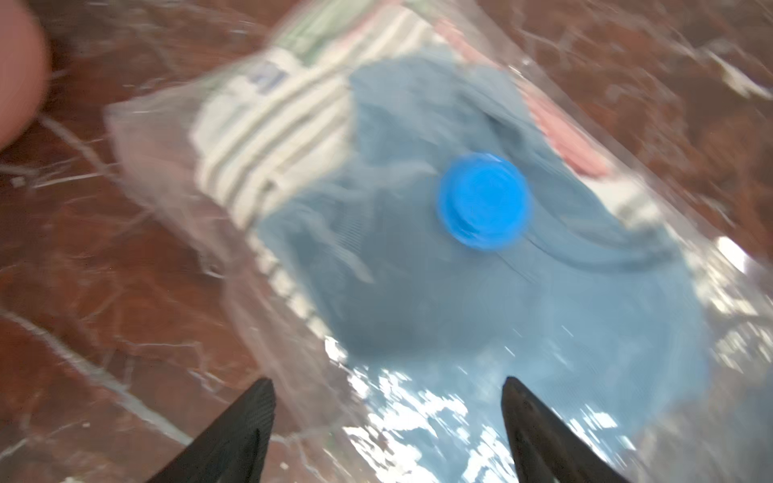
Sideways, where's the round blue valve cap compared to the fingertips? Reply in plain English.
Laterally, the round blue valve cap lies away from the gripper tips by 5.5 cm right.
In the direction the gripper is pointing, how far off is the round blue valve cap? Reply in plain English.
For the fingertips to be even with the round blue valve cap, the arm must advance 8.2 cm.
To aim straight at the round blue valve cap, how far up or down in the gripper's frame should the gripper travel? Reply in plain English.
Seen from the wrist camera, the round blue valve cap sits off the gripper axis vertically, at 3.8 cm up.
